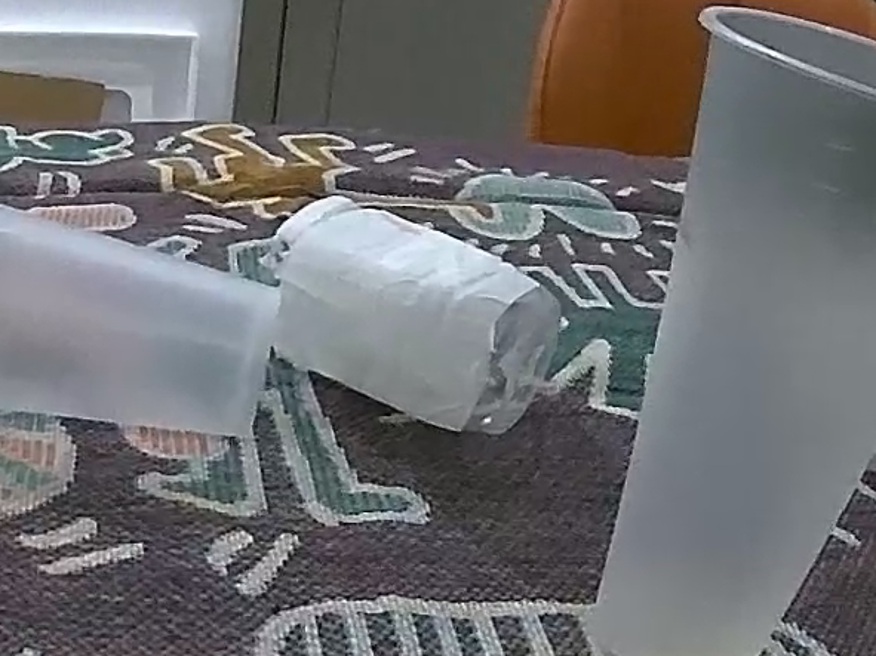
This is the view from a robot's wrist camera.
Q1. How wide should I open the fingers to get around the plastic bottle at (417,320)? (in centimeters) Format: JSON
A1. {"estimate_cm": 6.8}

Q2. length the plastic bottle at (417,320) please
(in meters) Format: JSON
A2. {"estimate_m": 0.110}

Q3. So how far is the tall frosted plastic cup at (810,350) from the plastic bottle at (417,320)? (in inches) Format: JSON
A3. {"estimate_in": 6.9}

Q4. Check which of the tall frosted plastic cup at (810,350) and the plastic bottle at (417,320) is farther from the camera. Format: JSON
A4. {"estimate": "plastic bottle"}

